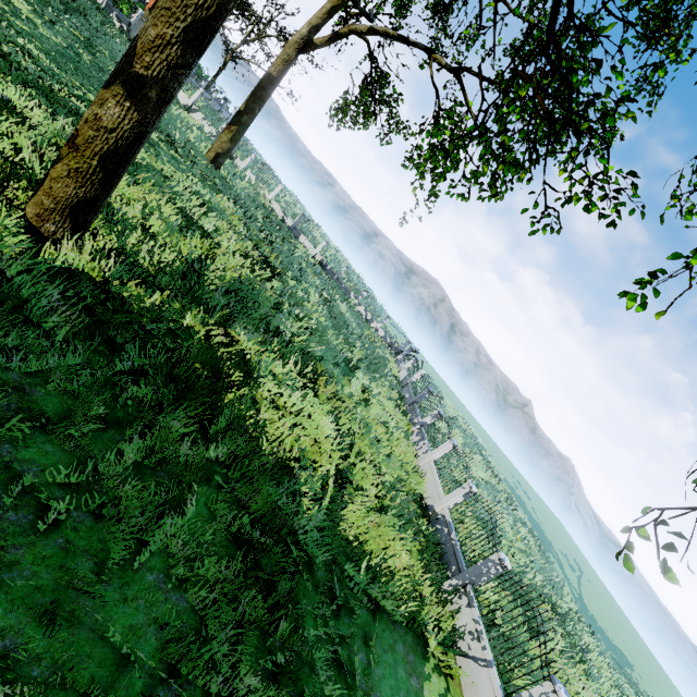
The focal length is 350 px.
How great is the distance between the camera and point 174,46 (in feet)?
17.9

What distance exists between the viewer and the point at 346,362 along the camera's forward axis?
19.4m

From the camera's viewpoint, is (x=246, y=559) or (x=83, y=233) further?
(x=83, y=233)

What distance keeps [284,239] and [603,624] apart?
4683cm

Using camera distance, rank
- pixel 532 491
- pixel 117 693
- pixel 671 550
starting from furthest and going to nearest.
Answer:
1. pixel 532 491
2. pixel 671 550
3. pixel 117 693

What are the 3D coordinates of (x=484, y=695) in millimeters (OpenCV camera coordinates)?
(3152, 8064, 8102)

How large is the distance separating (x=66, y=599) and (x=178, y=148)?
2184 cm

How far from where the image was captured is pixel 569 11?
21.2ft

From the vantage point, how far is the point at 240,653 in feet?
15.5

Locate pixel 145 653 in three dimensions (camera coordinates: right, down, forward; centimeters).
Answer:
(-236, 354, 404)

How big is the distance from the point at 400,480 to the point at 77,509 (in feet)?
37.7

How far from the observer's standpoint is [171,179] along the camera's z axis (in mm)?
14875

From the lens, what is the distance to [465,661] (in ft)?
29.2

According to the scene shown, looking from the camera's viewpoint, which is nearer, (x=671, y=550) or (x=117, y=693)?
(x=117, y=693)

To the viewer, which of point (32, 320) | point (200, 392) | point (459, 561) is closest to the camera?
point (32, 320)

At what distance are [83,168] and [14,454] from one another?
494 cm

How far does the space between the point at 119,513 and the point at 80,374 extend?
2399mm

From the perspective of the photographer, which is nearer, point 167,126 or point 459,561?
point 459,561

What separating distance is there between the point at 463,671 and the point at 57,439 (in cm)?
1005

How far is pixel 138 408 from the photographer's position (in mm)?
6180

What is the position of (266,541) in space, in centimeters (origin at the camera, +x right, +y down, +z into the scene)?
(-155, 364, 655)

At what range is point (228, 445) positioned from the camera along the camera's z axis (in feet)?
22.8

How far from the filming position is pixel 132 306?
7.67 meters
